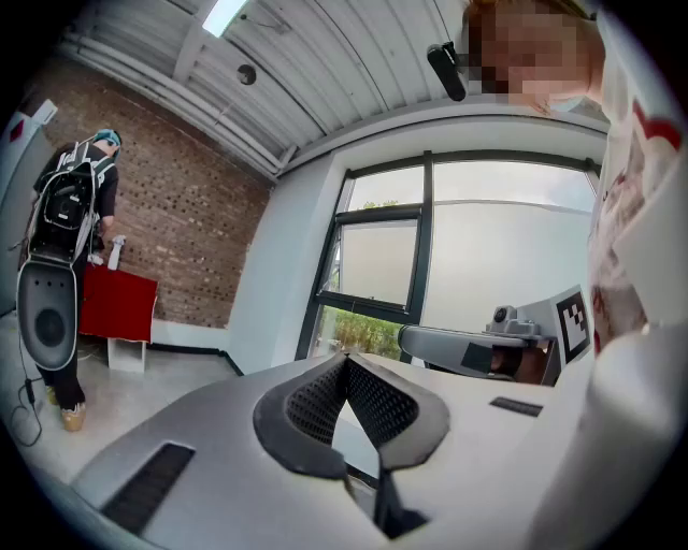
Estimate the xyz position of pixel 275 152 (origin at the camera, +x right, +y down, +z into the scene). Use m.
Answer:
(-1.103, -1.876, 2.067)

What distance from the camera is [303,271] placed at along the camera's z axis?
4.799ft

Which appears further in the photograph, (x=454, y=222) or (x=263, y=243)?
(x=263, y=243)

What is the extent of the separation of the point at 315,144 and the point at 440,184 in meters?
1.622

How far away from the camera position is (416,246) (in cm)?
114.6

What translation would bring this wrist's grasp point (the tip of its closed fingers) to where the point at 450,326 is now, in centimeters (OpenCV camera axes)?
(67.8, 30.0, 83.1)

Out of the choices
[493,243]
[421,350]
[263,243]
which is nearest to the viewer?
[421,350]

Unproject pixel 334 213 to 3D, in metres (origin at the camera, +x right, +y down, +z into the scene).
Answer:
(-0.132, -0.653, 1.720)

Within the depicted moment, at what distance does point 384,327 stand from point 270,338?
979 millimetres

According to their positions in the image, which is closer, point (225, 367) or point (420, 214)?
point (420, 214)

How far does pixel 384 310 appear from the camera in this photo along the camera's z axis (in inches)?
44.91

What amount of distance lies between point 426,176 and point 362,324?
1.436 metres

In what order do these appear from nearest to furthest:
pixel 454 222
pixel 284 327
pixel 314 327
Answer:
pixel 454 222, pixel 284 327, pixel 314 327

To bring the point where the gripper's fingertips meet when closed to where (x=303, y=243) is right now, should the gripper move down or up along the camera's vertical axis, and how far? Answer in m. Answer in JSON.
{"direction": "up", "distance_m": 0.320}

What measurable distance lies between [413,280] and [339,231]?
0.971 m

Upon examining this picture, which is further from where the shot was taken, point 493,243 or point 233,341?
point 233,341

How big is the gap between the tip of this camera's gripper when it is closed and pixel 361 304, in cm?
116.8

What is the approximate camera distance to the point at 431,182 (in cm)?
123.2

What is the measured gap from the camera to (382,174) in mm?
1652

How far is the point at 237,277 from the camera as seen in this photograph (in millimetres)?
1975

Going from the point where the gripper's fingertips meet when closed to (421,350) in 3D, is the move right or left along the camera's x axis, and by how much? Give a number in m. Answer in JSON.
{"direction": "right", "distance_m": 0.060}

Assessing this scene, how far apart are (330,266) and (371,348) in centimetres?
87.4

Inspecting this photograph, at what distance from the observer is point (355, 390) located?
3.59 inches

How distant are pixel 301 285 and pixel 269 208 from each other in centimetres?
146.2

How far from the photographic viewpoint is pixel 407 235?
1.307m

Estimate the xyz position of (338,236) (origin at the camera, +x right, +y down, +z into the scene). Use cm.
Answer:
(-9.4, -38.2, 170.7)

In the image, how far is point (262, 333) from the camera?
1.379m
